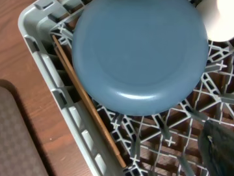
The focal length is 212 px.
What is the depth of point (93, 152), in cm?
30.1
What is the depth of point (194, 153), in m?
0.343
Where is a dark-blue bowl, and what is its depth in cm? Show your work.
Position in the image: (140, 44)
Opposite edges: (72, 48), (208, 48)
Apparent size = 208 - 72 = 136 px
Real size ~ 18.0 cm
Distance = focal length * real size / apparent size = 212 * 18.0 / 136 = 28.1 cm
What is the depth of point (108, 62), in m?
0.279
